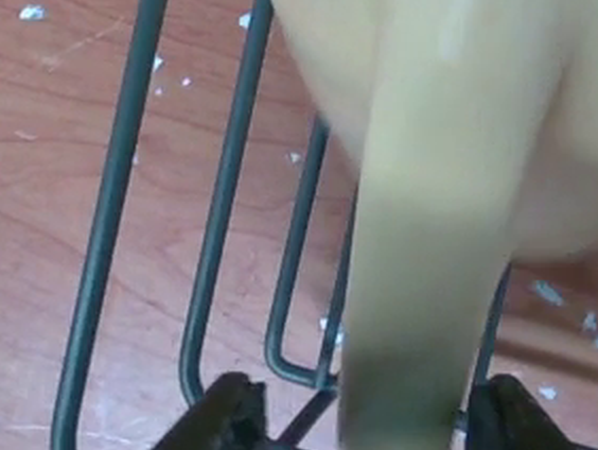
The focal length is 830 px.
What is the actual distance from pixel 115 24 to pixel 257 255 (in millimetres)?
66

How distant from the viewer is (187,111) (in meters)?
0.198

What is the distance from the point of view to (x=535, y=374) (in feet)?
0.593

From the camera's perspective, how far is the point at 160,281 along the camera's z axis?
202 mm

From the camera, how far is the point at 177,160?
19.9 centimetres

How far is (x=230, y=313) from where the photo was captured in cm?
19.8

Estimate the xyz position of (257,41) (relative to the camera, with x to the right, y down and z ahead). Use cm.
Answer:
(-0.8, -3.5, 15.8)

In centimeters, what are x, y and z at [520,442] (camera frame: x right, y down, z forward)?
(2.0, 1.9, 7.6)

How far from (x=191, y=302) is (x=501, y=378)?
0.376ft

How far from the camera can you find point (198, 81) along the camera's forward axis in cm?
19.6

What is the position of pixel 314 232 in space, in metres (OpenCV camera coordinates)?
(0.004, 0.001, 0.191)

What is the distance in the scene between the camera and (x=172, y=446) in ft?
0.250

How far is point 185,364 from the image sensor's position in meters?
0.196

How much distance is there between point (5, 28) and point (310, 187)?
0.290ft

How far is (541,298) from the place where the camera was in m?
0.179
